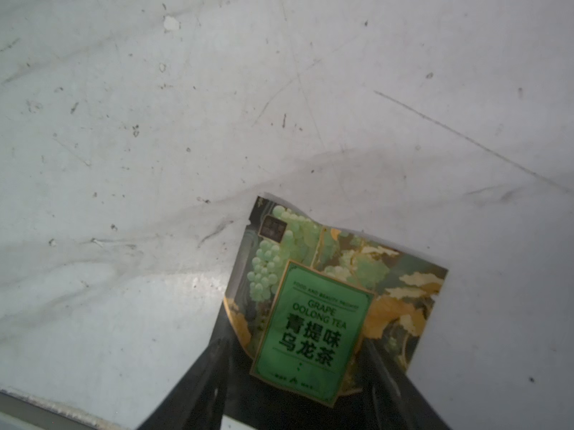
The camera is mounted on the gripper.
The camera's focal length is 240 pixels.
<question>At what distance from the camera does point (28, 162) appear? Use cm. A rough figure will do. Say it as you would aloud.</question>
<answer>Twelve centimetres.</answer>
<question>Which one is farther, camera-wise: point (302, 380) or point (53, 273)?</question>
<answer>Point (53, 273).</answer>
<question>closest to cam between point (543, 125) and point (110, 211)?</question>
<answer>Point (543, 125).</answer>
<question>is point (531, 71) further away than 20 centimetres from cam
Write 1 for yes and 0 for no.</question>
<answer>0</answer>
